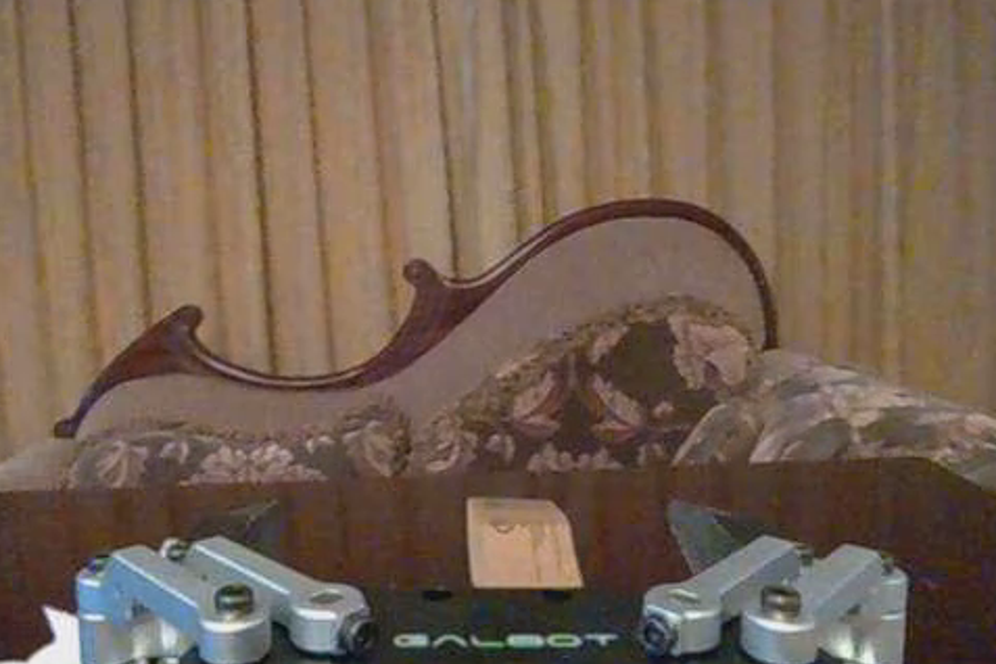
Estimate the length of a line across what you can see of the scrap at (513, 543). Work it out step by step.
Actual span ≈ 6.5 cm
Edges: (466, 543), (575, 543)
Span in pixels = 575 - 466 = 109 px
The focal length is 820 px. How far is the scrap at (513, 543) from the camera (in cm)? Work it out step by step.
Distance = focal length × actual span / span in pixels = 820 × 6.5 / 109 = 48.9 cm
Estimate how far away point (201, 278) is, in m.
2.456
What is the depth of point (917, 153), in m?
2.331
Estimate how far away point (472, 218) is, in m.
2.401
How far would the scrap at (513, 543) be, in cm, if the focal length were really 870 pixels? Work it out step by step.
Distance = focal length × actual span / span in pixels = 870 × 6.5 / 109 = 51.9 cm
